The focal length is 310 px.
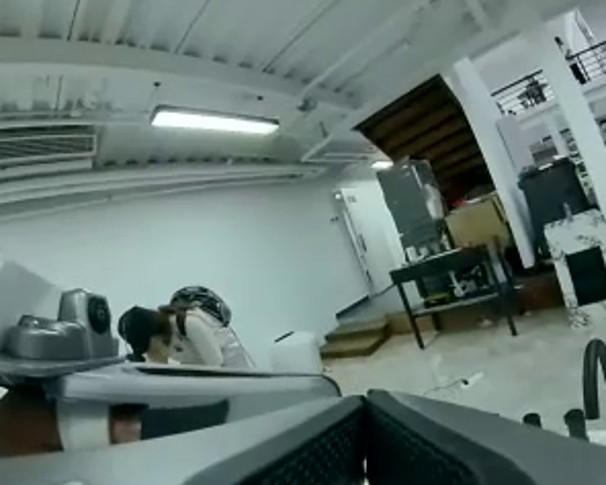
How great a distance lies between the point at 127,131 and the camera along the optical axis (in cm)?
264.6

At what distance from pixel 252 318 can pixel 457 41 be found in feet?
11.98

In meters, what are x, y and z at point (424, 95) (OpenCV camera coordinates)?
(1.408, -1.797, 3.307)

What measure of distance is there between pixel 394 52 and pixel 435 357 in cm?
291.8

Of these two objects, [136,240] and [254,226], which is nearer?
[136,240]

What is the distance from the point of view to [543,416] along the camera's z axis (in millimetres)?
1152

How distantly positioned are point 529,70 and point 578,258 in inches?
293.66

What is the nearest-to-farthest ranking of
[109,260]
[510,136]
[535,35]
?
[535,35], [109,260], [510,136]

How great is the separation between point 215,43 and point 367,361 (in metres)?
3.19

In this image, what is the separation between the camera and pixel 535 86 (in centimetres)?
612.8

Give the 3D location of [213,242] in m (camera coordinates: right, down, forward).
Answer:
(-1.029, -0.001, 3.588)

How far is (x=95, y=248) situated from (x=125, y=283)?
0.44 metres

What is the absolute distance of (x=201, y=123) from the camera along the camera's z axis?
2.33 meters

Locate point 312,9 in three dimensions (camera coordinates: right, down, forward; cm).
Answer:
(0.6, -165.2, 190.9)

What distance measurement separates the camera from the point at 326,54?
246.2 centimetres

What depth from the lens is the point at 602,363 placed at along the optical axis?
0.40 m

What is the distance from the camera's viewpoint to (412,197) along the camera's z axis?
10.874 feet

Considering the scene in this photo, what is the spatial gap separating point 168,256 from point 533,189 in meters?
3.75

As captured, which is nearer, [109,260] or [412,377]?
[412,377]

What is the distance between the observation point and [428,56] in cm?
269.3

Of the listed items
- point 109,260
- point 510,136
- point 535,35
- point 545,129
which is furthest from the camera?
point 545,129

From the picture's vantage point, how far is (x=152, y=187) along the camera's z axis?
316.9cm

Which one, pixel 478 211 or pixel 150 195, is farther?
pixel 150 195
